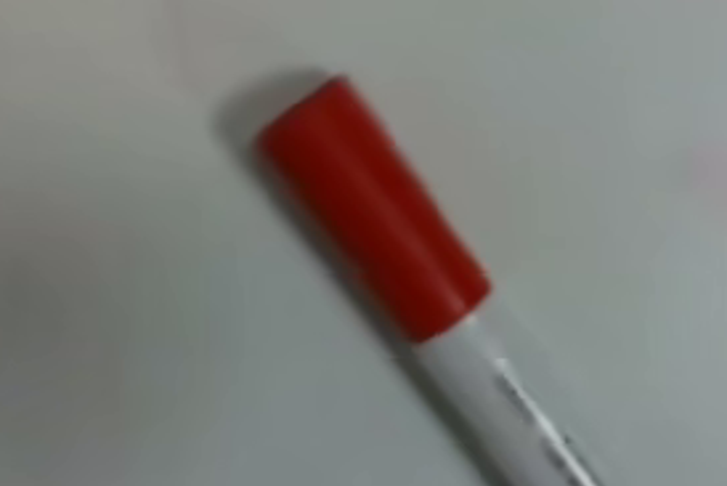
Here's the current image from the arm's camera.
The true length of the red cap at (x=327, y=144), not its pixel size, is 4.1 centimetres.
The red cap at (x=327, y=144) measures 1.5 centimetres across.
